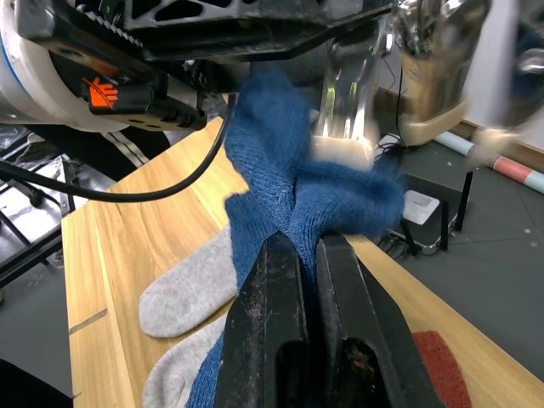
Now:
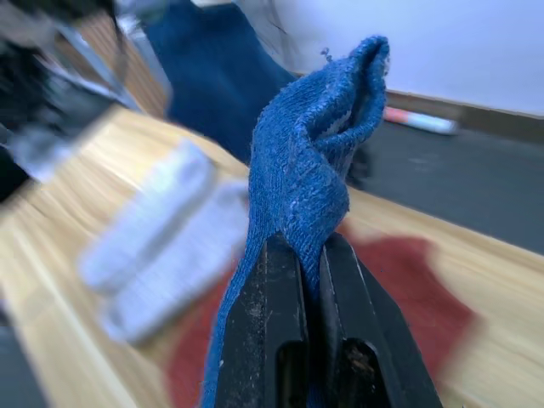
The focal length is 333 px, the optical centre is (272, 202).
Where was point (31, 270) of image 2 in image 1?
[98, 275]
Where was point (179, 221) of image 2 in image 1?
hidden
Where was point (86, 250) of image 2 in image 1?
[151, 273]
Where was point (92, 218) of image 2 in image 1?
[165, 237]
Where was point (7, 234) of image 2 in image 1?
[88, 224]
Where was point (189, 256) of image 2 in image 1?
hidden
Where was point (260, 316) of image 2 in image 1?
on the gripper
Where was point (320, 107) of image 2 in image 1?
moved
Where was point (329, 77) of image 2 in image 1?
moved
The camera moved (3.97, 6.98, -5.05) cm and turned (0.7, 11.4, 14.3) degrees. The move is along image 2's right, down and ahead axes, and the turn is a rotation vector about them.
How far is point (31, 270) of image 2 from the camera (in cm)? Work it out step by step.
Match in image 1: (98, 275)
Lens distortion: small
With the camera's turn undone = (98, 275) rotated by (-0.7, -11.4, -14.3) degrees = (31, 345)
Parallax in y = 345 − 270 = 75 px
Pixels from centre = 345 − 202 = 143 px
Depth = (focal length × move down − pixels from centre × move ahead) ÷ parallax = (333 × 6.98 − 143 × (-5.05)) ÷ 75 = (2324.34 − (-722.15)) ÷ 75 = 3046.49 ÷ 75 = 40.6 cm
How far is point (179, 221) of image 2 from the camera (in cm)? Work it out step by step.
Match in image 1: hidden, so can't triangulate
Depth ≈ 36.2 cm
